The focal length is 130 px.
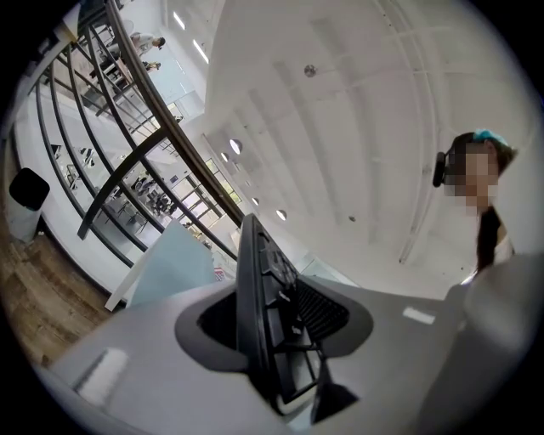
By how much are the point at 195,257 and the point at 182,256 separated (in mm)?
77

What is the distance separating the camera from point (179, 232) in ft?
1.47

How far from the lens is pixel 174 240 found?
37.5 centimetres

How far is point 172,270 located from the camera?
0.27 meters

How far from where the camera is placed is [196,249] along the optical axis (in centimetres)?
48.6

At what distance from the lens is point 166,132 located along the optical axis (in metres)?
0.42

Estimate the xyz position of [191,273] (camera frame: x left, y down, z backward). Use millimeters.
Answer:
(257, 177, -338)

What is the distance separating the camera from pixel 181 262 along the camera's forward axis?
328 mm

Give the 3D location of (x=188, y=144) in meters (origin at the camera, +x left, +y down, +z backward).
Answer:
(0.400, -0.337, -0.483)

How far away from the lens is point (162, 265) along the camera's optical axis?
249 millimetres

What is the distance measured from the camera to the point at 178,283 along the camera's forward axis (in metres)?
0.26

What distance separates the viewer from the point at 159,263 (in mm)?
242

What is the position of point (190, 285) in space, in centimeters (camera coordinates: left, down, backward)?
(23.3, 19.2, -29.6)

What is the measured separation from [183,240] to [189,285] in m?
0.21
